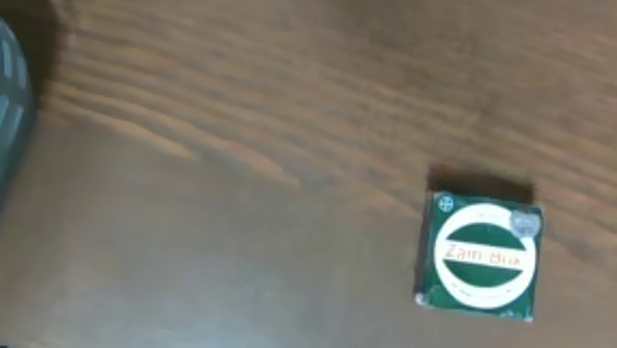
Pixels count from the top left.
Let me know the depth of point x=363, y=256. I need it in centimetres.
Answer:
40.8
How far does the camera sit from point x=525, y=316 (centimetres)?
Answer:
38.0
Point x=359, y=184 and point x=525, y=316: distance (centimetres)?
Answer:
11.8
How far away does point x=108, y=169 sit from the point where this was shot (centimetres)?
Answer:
41.4
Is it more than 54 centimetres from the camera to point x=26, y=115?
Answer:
No
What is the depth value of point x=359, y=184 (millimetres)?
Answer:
412
